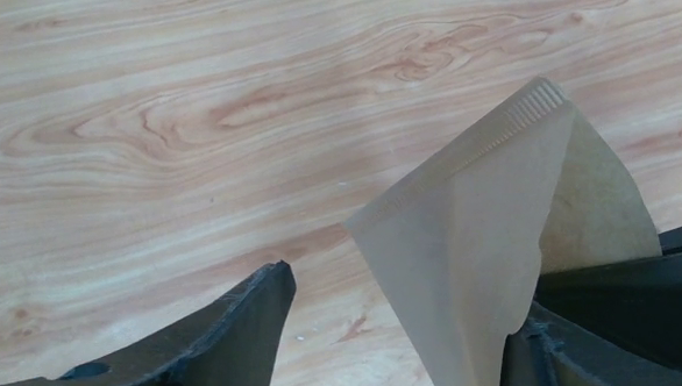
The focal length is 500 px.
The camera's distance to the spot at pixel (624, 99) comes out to 15 inches.
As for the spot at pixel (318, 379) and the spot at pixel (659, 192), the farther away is the spot at pixel (659, 192).
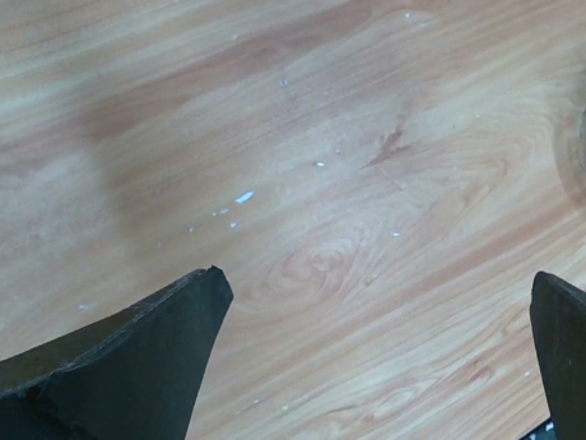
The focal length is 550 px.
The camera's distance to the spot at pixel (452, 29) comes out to 10 inches.
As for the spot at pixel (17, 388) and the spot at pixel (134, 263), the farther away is the spot at pixel (134, 263).
